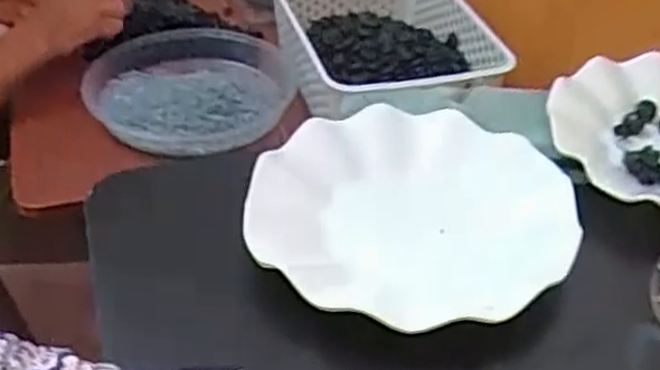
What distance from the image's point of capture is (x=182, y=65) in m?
1.08

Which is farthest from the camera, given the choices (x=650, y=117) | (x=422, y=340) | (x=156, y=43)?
(x=156, y=43)

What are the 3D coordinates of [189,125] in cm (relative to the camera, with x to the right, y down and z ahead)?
(-15.9, -6.7, 92.4)

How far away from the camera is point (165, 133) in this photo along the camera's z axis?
0.93 metres

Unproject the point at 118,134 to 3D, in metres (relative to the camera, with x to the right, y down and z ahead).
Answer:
(-0.243, -0.057, 0.939)

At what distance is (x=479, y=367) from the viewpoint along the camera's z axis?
16.21 inches

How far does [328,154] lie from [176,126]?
1.480 feet

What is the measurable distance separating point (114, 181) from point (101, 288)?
10.4 centimetres

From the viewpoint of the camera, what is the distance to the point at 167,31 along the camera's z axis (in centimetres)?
113.0

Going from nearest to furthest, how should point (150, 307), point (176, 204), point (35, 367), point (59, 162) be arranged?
point (35, 367) < point (150, 307) < point (176, 204) < point (59, 162)

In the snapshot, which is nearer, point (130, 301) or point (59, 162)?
point (130, 301)

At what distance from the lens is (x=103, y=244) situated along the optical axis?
47.5cm

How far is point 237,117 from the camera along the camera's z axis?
3.153ft

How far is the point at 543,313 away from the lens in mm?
400

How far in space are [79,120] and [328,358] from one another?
64.2 cm

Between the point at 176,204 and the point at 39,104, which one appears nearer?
the point at 176,204

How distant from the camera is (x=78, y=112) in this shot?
967 mm

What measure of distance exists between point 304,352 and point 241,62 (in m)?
0.76

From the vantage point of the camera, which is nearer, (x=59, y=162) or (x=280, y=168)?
(x=280, y=168)

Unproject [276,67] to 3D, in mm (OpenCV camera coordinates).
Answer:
(-69, -153, 1059)

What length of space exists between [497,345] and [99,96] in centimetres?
72.7

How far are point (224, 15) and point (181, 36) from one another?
142 millimetres

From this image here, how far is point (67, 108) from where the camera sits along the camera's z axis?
97.1 cm
